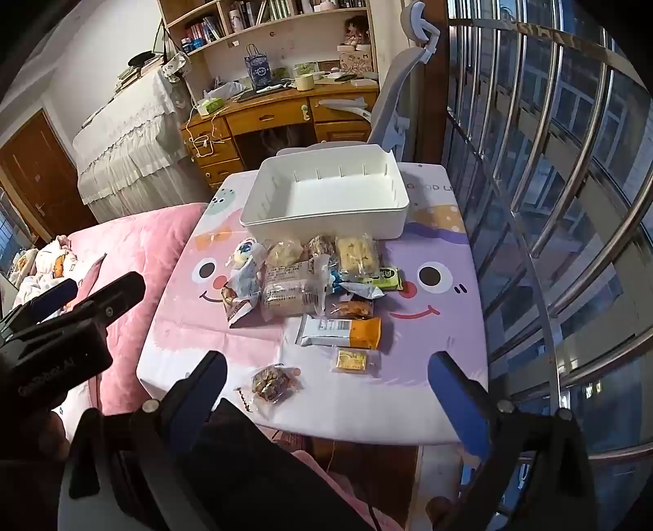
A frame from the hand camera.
> Distance between the spot at (x=116, y=219) and the spot at (x=250, y=382) please
(A) 54.4 inches (B) 36.3 inches (C) 24.2 inches
A
> Distance between the spot at (x=439, y=478) and the spot at (x=118, y=226) please
(A) 68.7 inches (B) 31.5 inches (C) 149.9 inches
A
> Distance between the spot at (x=125, y=268) and the spot at (x=118, y=283) please
(A) 39.2 inches (B) 17.2 inches (C) 59.2 inches (D) 26.0 inches
A
> Is the spot at (x=118, y=283) less than 8.4 inches away from where the picture was taken?
(A) No (B) Yes
B
> Is the spot at (x=512, y=215) nearer the camera than the spot at (x=125, y=268) is?
(A) Yes (B) No
A
